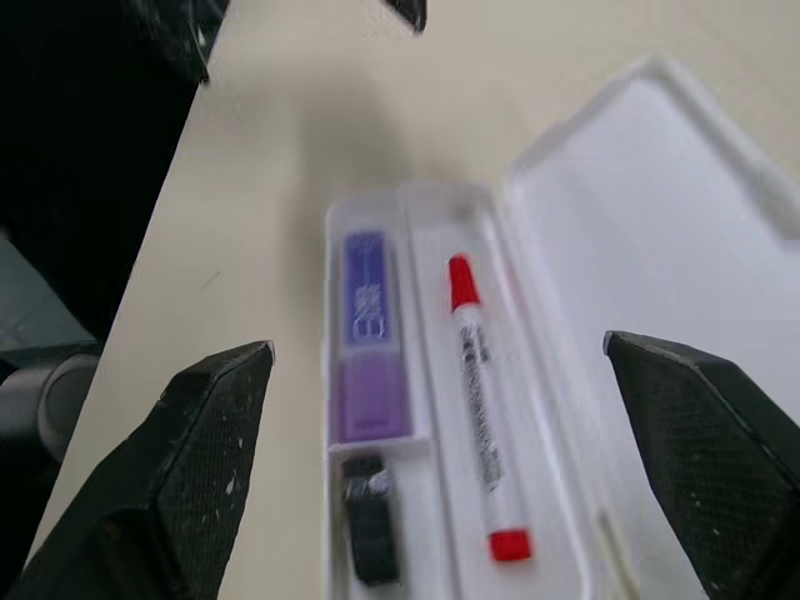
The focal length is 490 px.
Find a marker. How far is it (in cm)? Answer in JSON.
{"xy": [504, 515], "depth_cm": 17.4}
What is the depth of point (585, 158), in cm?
21.4
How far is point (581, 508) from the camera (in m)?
0.173
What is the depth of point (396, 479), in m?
0.185
